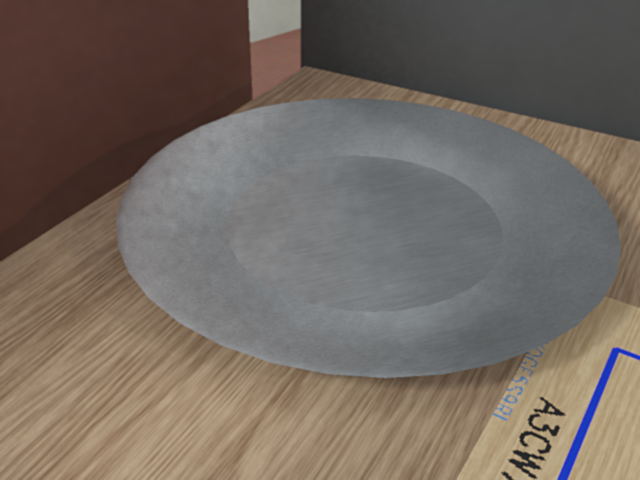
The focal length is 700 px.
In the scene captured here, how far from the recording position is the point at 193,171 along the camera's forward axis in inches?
15.96

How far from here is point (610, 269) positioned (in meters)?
0.33

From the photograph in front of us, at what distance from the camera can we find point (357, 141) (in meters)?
0.45

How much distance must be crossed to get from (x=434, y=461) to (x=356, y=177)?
20.0cm

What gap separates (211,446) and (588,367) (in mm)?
161

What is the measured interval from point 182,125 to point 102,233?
0.649 ft

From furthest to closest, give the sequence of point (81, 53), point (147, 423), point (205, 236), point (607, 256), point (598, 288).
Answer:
1. point (81, 53)
2. point (205, 236)
3. point (607, 256)
4. point (598, 288)
5. point (147, 423)

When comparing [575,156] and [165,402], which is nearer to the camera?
[165,402]

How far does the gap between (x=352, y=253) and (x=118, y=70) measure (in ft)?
0.74

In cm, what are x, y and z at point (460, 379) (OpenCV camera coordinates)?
(5.9, 5.8, 29.3)

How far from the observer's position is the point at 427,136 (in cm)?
44.9

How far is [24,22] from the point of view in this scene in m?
0.40

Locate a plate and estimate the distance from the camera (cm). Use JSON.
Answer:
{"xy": [368, 237], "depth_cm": 36.9}

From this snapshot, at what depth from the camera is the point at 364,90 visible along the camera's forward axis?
0.54 meters

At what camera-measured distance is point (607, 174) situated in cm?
43.5

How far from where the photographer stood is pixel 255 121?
45.2 cm

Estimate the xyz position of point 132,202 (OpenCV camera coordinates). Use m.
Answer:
(-0.098, -0.020, 0.368)

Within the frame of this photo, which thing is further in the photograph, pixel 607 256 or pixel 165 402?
pixel 607 256
